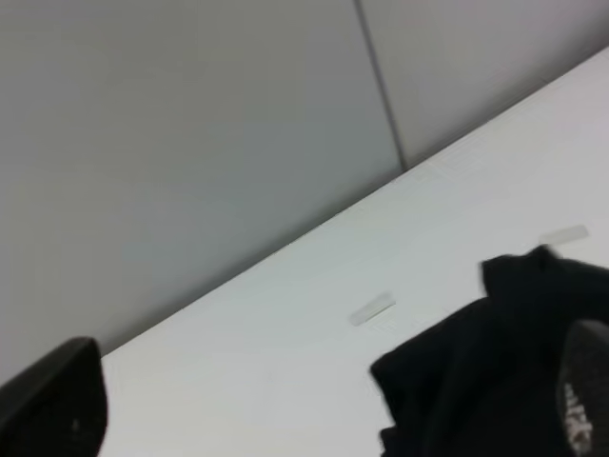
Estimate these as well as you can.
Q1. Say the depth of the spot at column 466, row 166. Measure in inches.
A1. 20.9 in

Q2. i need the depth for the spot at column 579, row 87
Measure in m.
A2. 0.572 m

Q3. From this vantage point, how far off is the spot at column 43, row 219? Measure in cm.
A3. 41.6 cm

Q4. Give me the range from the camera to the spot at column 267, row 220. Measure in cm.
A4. 51.7 cm

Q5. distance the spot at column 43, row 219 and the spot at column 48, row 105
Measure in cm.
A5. 8.3 cm

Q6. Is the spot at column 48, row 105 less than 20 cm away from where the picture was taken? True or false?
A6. False

